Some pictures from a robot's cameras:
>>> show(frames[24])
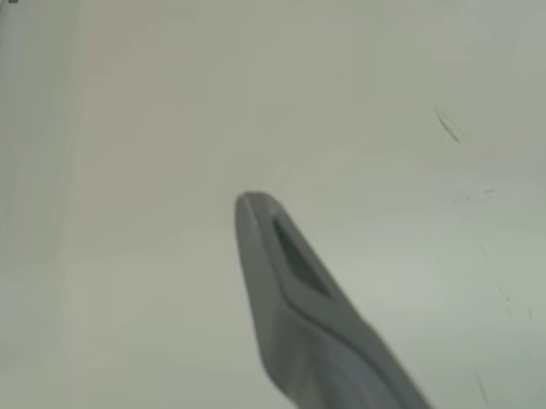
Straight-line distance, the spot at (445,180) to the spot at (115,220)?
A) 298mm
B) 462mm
A)
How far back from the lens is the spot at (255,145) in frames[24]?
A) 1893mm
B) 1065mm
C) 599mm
C)
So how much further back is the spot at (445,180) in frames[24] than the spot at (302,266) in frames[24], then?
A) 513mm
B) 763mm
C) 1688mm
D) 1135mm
A)
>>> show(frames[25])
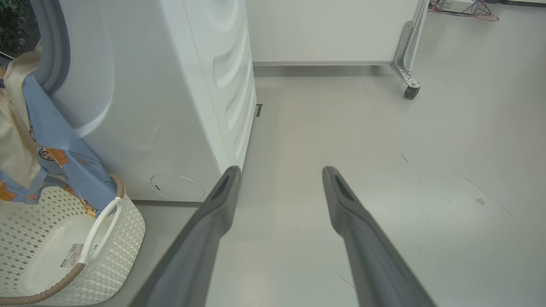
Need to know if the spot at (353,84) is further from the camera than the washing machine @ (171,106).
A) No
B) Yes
B)
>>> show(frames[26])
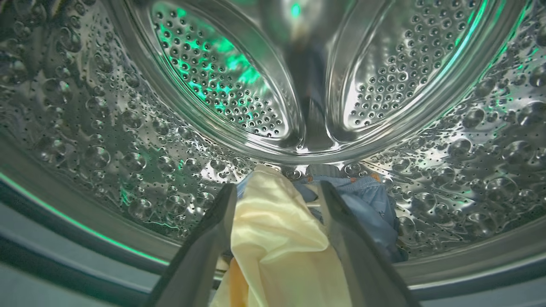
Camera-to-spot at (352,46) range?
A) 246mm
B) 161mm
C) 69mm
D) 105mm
A)
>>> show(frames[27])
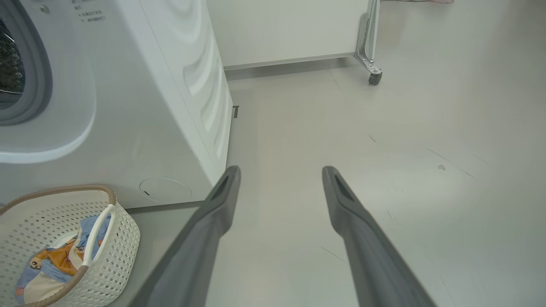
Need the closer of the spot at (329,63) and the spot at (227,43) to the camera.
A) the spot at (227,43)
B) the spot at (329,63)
A)
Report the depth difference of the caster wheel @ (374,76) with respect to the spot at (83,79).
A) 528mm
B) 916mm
A)
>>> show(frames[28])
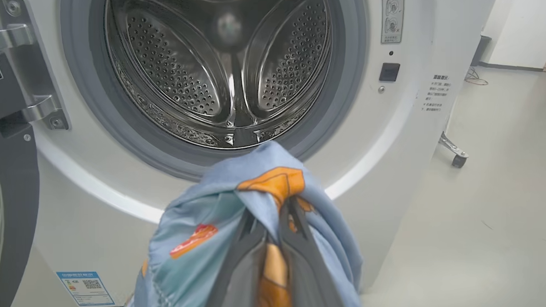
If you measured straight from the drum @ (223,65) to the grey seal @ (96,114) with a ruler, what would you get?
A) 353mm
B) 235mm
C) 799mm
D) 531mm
A)
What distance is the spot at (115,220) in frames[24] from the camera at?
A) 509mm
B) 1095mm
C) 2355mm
A)
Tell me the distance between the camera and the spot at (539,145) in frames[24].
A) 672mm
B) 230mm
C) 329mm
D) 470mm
A)
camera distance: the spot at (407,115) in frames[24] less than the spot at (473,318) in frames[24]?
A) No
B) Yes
A)
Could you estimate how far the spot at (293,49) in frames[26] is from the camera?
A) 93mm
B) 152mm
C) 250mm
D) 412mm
C)
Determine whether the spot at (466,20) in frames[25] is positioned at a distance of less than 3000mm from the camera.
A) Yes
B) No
A)
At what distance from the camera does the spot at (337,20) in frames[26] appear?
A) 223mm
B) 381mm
A)
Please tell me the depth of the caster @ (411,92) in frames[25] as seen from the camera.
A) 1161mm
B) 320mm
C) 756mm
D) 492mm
C)
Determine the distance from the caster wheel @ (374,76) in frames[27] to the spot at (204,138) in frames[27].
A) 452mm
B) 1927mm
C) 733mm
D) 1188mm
C)
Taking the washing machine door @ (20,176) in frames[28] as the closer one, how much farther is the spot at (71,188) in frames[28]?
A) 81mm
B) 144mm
A)
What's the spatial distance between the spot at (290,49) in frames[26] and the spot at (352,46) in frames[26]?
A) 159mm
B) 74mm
B)
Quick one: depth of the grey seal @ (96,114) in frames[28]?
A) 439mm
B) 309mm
B)
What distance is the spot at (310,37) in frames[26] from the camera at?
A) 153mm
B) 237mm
B)
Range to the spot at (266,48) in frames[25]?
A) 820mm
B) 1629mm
A)
